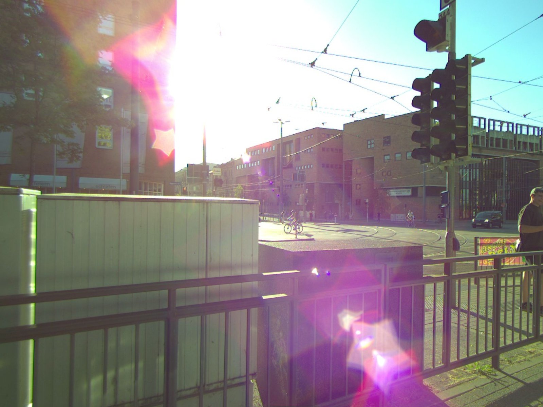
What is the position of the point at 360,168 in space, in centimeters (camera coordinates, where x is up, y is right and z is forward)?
(736, 1966, 7302)

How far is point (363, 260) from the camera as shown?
33.0 ft

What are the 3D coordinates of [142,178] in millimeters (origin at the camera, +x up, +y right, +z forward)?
(1961, -10482, 27696)

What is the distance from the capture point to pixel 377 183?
62.3 m

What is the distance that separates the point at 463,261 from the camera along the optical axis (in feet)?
32.6

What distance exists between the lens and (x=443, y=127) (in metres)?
4.57

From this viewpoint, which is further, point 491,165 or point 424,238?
point 491,165

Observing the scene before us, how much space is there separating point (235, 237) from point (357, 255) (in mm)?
8594

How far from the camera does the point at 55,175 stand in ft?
79.5

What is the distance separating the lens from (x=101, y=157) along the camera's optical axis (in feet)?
84.5

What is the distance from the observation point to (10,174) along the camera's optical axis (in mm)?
23034

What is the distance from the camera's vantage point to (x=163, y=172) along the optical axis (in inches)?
1091

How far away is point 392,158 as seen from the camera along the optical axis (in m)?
66.5

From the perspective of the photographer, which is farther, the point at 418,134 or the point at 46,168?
the point at 46,168

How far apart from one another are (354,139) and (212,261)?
2735 inches

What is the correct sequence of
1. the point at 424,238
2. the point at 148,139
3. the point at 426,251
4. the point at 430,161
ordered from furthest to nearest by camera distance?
the point at 148,139
the point at 424,238
the point at 426,251
the point at 430,161

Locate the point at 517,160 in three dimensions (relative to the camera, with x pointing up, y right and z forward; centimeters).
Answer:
(821, 4935, 6504)

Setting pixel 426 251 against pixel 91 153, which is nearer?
pixel 426 251

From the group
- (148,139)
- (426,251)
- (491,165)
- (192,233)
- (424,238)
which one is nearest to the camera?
(426,251)

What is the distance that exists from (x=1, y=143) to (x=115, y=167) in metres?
7.64

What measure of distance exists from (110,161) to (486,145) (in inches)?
2803

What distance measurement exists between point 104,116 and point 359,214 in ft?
212

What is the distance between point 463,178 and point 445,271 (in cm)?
6452
